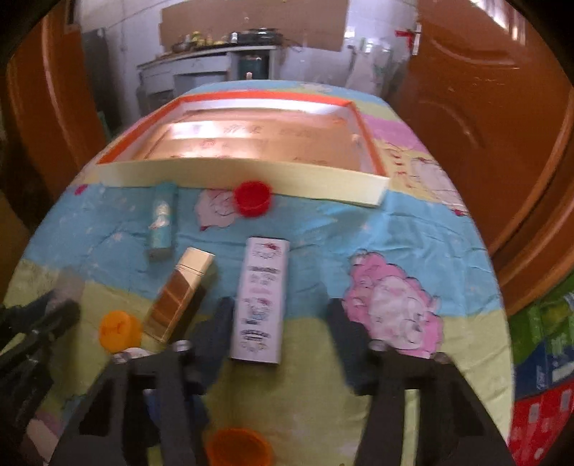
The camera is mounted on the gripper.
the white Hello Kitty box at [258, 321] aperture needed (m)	0.025
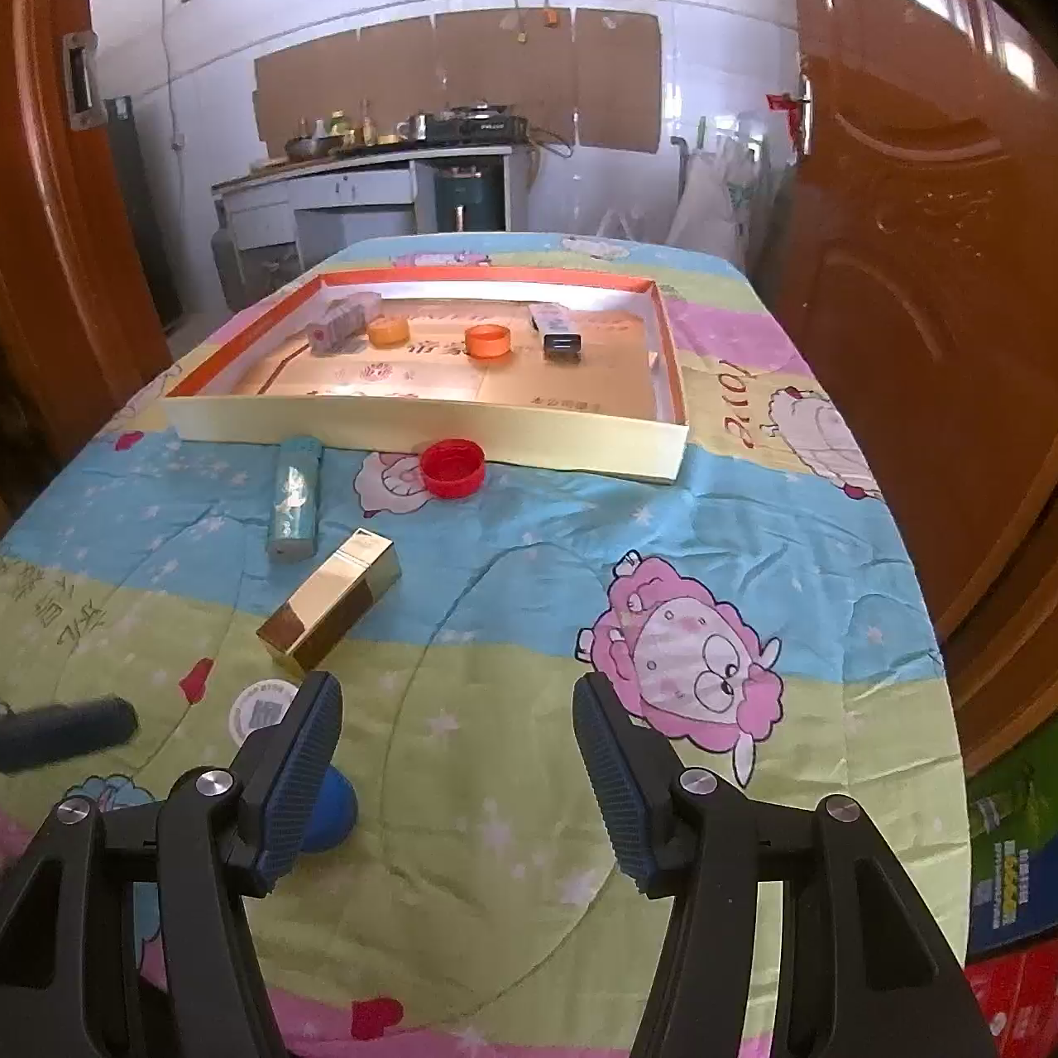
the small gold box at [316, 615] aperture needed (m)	0.024
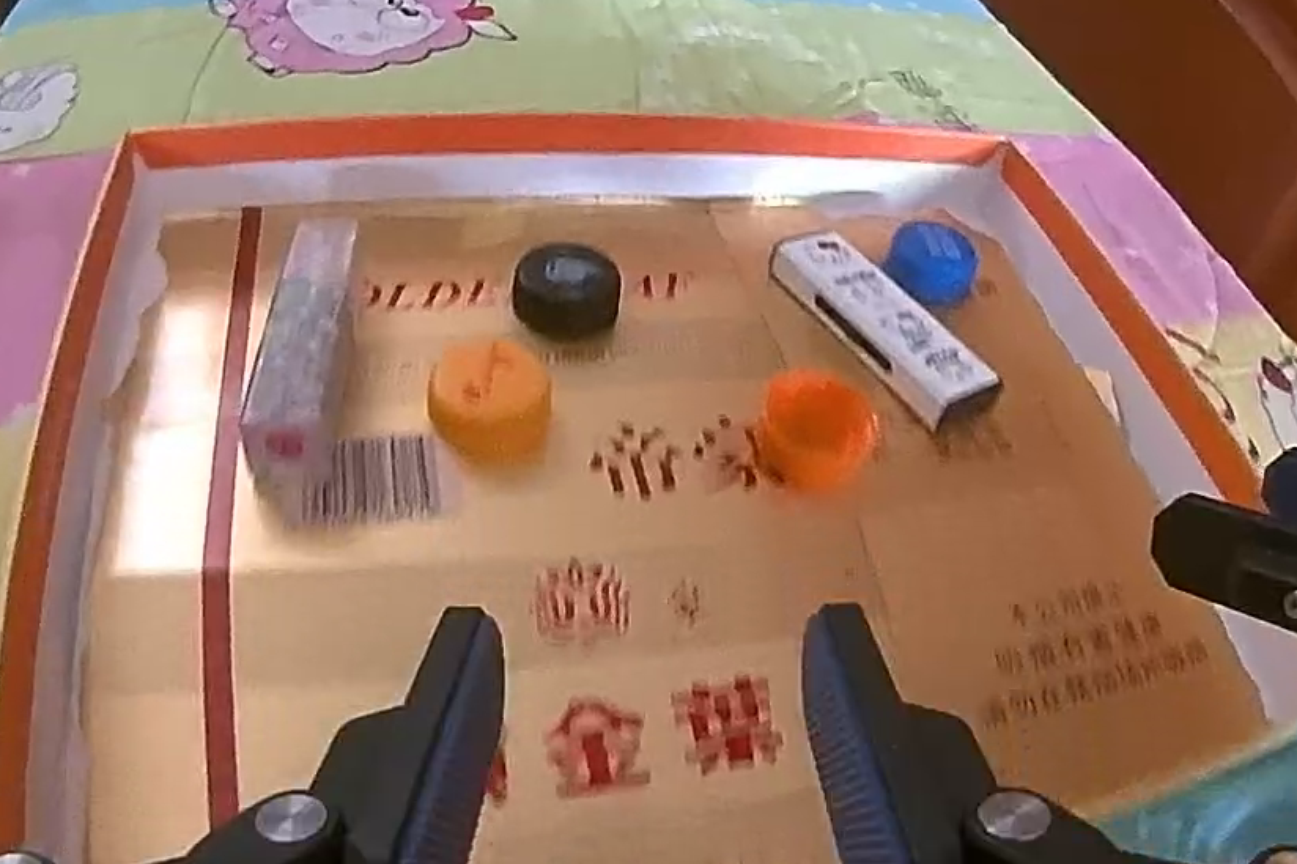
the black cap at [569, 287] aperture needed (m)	0.029
